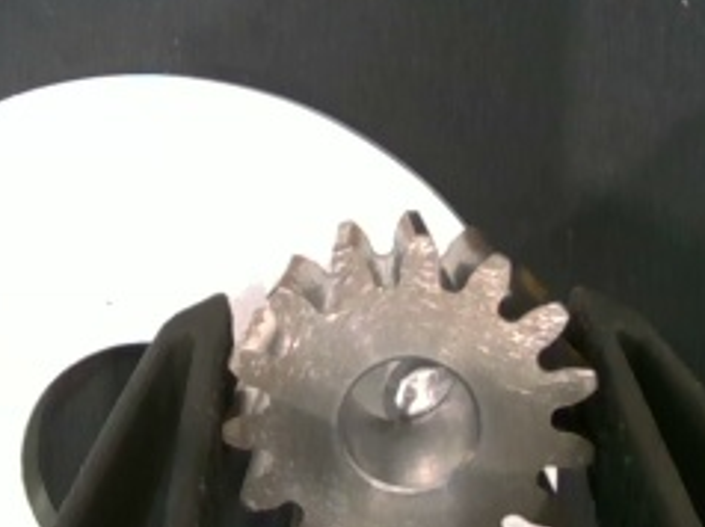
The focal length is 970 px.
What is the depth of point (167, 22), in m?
0.153
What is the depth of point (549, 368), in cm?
10.6
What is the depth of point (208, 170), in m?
0.151
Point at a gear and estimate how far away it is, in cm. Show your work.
Position in the image: (401, 398)
Endpoints: (265, 306), (543, 514)
Apparent size = sqrt((543 - 265)**2 + (514 - 306)**2) = 347 px
True size ~ 3.9 cm
Distance from the camera = focal length * true size / apparent size = 970 * 3.9 / 347 = 10.9 cm
